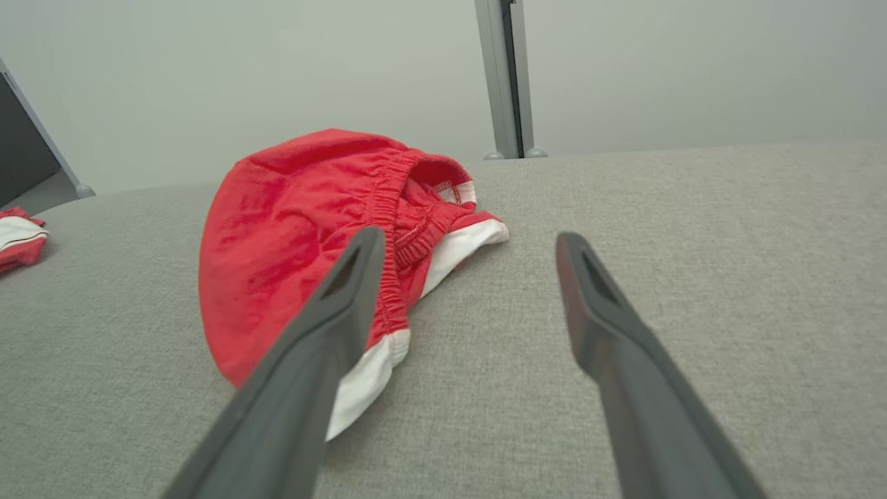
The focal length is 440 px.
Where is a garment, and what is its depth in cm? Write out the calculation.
Pixel: (336, 182)
Opposite edges: (227, 377), (414, 149)
Apparent size = sqrt((414 - 227)^2 + (377 - 149)^2) = 295 px
True size ≈ 16.4 cm
Distance from the camera = focal length * true size / apparent size = 440 * 16.4 / 295 = 24.5 cm
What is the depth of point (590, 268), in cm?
9.3
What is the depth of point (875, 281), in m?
0.22
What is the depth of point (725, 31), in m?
0.57
